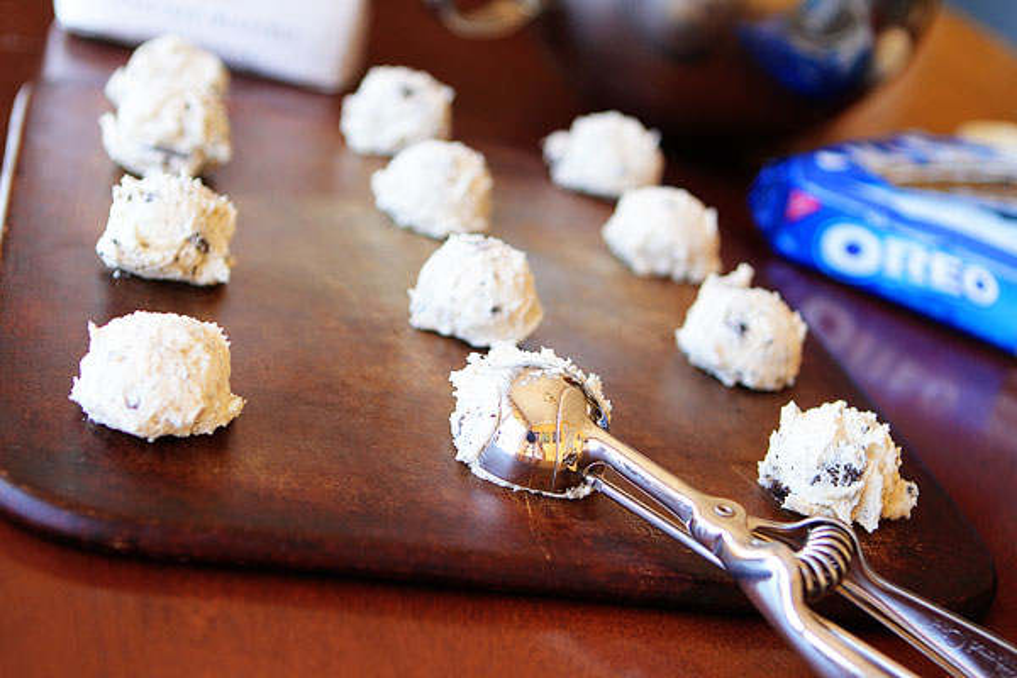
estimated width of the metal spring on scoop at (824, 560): 13 mm.
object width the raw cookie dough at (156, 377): 43 mm.
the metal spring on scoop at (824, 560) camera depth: 399 mm.
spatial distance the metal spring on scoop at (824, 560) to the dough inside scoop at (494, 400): 104 mm.
